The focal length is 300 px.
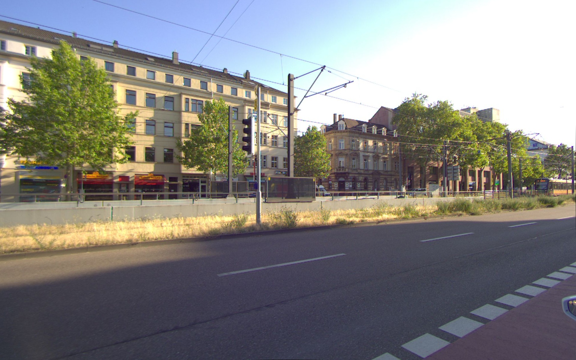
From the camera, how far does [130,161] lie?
36.7m

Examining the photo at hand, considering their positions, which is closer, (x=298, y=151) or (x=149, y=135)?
(x=149, y=135)

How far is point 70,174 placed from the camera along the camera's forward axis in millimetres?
33400

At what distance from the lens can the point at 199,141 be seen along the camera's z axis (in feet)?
107

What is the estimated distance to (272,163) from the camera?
4838cm

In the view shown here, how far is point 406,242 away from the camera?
25.3 feet

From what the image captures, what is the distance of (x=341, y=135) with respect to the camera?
199 feet

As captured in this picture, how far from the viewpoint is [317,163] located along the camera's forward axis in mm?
43827

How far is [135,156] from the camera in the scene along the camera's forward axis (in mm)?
37127

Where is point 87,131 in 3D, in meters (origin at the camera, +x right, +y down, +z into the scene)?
(-19.41, -4.69, 28.27)

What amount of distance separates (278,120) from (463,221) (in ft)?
129

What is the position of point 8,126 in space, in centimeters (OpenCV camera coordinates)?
(-2362, -451, 2477)

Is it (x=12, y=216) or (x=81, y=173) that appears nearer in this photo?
(x=12, y=216)

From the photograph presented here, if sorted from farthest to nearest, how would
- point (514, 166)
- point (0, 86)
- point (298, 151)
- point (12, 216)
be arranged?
point (514, 166)
point (298, 151)
point (0, 86)
point (12, 216)

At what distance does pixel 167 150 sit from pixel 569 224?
129ft

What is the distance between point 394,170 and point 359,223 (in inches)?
2430

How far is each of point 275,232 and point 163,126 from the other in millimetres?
37856

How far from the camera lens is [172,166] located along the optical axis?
130 feet

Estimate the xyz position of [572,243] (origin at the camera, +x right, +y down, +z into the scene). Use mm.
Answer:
(7771, 1608, 8127)

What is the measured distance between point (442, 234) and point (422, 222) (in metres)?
2.64

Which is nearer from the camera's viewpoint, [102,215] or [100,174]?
[102,215]

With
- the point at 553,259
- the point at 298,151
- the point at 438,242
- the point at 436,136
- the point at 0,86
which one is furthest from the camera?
the point at 436,136

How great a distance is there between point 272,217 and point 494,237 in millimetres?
6788
